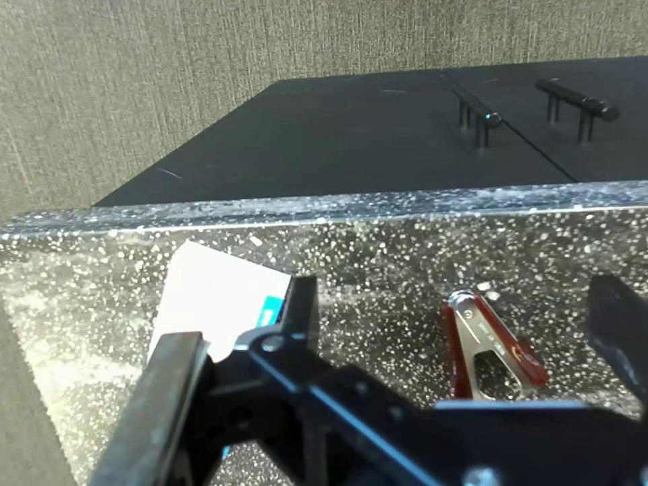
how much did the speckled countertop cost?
can't tell the price from a photo.
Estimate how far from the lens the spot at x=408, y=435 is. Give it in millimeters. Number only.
77
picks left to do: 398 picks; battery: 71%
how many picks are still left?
398 picks
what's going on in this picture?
a black gripper is over a dark speckled countertop with a small red and silver tool and a white item with a teal patch on it, next to black cabinet doors.
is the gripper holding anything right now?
no, it doesn't look like it's holding anything.
